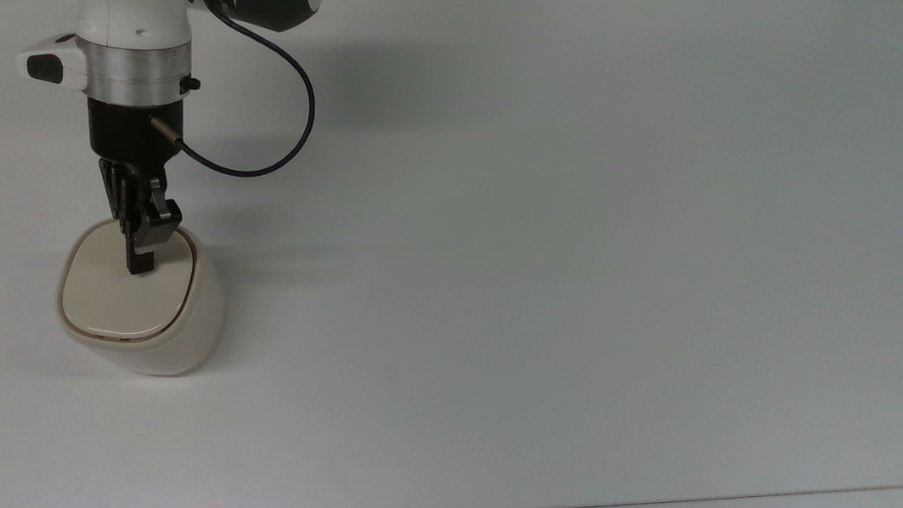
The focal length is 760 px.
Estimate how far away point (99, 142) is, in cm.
62.1
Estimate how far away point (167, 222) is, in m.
0.639
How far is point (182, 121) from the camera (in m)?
0.648
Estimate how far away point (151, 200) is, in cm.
64.3
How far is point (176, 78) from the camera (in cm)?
60.8
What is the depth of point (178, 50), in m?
0.600
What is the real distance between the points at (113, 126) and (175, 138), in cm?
5.1
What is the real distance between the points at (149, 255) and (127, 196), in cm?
7.1
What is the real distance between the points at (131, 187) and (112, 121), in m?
0.066
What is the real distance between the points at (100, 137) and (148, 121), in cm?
3.9
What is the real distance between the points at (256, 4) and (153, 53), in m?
0.099
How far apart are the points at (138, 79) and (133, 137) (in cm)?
5.3
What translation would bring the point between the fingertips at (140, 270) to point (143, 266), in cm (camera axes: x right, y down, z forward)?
0.7, -0.5, -1.3
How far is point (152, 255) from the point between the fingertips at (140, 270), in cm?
2.8
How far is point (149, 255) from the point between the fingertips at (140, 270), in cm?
2.8
